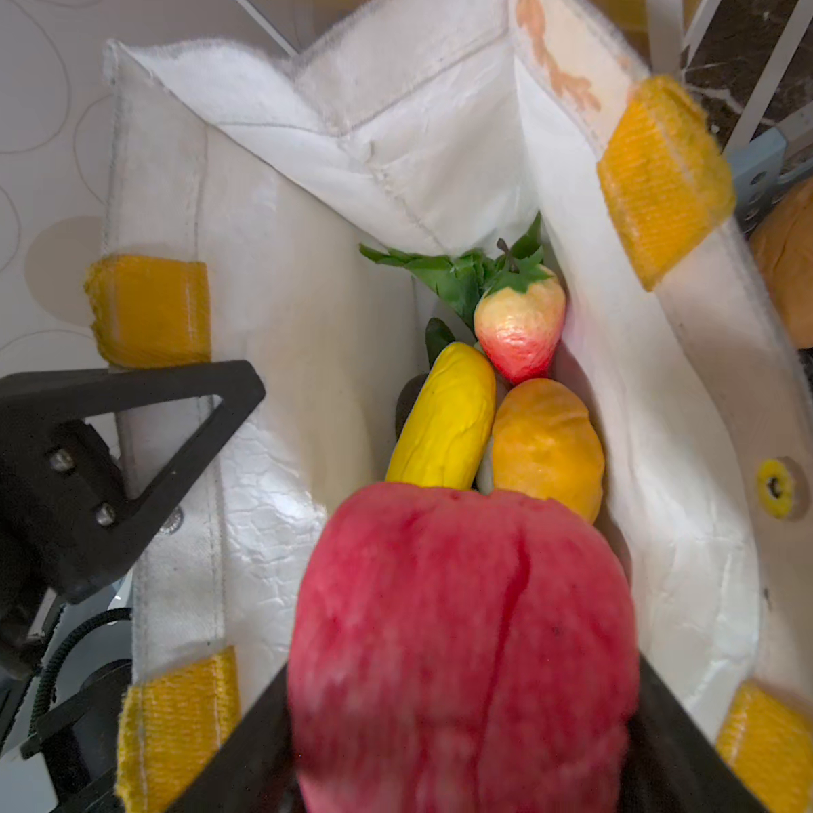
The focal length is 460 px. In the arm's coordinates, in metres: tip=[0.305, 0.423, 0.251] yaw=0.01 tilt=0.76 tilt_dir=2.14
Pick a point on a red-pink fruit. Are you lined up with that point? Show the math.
Red-pink fruit: pixel (464, 670)
Going straight down, the gripper lands at: (461, 662)
Offset right in the image ≈ 0.016 m
Offset up in the image ≈ 0.011 m
Image right, in the arm's axes = (cos(yaw), sin(yaw)) = (cos(0.01), sin(0.01)) = (1.000, 0.010)
Image up, in the arm's axes = (-sin(yaw), cos(yaw)) = (-0.010, 1.000)
Move = offset right × image right + offset up × image up = 0.016 × (1.000, 0.010) + 0.011 × (-0.010, 1.000) = (0.016, 0.011) m
New position = tip + move = (0.305, 0.423) + (0.016, 0.011) = (0.321, 0.434) m
Distance to move = √(0.016² + 0.011²) = 0.019 m
Lined up (within 0.02 m)? 0.019 < 0.02, so yes
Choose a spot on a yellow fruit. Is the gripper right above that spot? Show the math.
Yellow fruit: pixel (550, 461)
Going straight down, the gripper lands at: (461, 662)
Offset right in the image ≈ -0.020 m (as if seen from straight overhead; perspective puts the point's pixel right of the landing spot)
Offset up in the image ≈ 0.044 m
Image right, in the arm's axes = (cos(yaw), sin(yaw)) = (cos(0.01), sin(0.01)) = (1.000, 0.010)
Image up, in the arm's axes = (-sin(yaw), cos(yaw)) = (-0.010, 1.000)
Move = offset right × image right + offset up × image up = -0.020 × (1.000, 0.010) + 0.044 × (-0.010, 1.000) = (-0.020, 0.044) m
New position = tip + move = (0.305, 0.423) + (-0.020, 0.044) = (0.285, 0.467) m
Distance to move = √((-0.020)² + 0.044²) = 0.048 m
Lined up (within 0.02 m)? 0.048 ≥ 0.02, so no
